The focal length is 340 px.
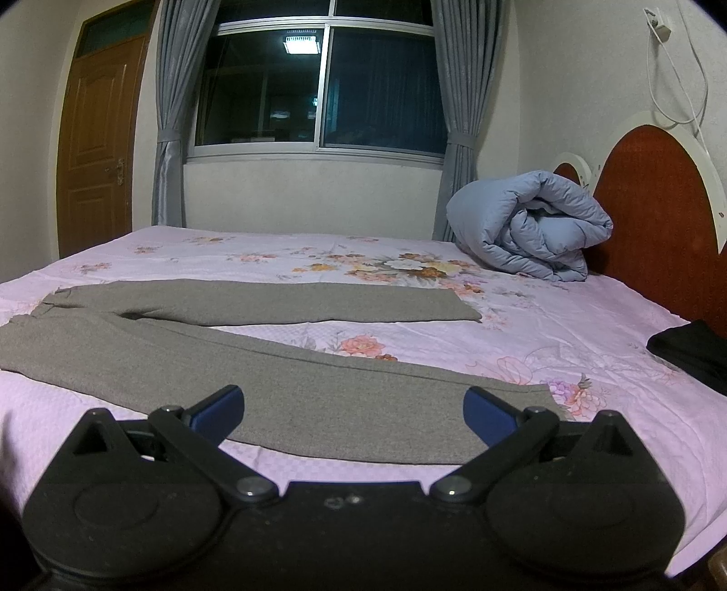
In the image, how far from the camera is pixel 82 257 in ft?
2.71

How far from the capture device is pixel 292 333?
18.40 inches

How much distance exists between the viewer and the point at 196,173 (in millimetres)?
1746

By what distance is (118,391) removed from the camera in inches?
11.09

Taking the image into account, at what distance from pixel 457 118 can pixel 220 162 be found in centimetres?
138.3

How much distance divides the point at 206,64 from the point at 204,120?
0.41 metres

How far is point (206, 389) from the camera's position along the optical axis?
32.3cm

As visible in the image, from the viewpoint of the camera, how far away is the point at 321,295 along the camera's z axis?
61.9cm

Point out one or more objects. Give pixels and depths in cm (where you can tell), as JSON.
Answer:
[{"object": "red headboard", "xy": [654, 218]}, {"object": "rolled blue duvet", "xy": [532, 227], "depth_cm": 89.8}, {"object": "black folded cloth", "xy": [691, 350]}, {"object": "pants", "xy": [255, 363], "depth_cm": 38.1}]

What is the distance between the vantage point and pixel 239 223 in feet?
6.11

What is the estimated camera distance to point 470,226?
1016 mm

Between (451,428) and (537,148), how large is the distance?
180.8 cm

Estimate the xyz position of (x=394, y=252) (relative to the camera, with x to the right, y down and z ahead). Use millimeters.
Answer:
(118, -199, 1124)

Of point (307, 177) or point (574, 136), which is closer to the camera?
point (574, 136)

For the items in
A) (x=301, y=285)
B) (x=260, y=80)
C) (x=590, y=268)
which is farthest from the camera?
(x=260, y=80)

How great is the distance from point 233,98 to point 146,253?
1.35 m

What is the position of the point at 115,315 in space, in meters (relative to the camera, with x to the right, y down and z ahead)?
(-0.391, 0.007, 0.438)

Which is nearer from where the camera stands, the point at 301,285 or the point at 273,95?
the point at 301,285
